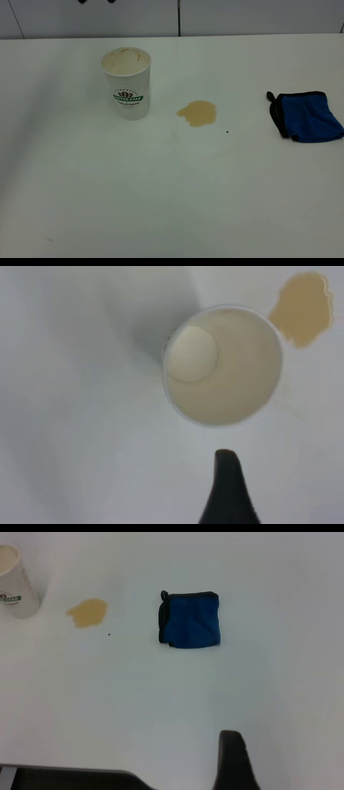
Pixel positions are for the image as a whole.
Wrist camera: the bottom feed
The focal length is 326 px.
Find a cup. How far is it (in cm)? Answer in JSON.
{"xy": [13, 583], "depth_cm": 55.1}
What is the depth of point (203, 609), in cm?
59.8
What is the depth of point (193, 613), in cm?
59.7
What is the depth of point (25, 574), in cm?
57.2
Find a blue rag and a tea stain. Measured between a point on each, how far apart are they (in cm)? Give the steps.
Blue rag: at (190, 619), depth ≈ 59.4 cm
Tea stain: at (86, 612), depth ≈ 64.0 cm
Offset across the image ≈ 20.0 cm
Depth offset = 64.0 - 59.4 = 4.6 cm
Total distance = √(offset across the image² + depth offset²) = √(20.0² + 4.6²) = 20.5 cm
